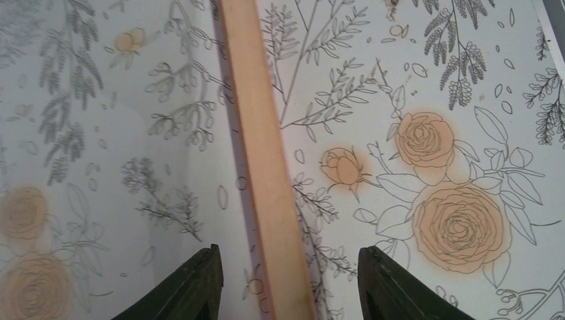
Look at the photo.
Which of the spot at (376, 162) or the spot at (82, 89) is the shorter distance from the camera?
Closer: the spot at (376, 162)
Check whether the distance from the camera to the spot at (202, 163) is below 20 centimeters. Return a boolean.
true
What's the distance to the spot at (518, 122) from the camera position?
That's 13.0 centimeters.
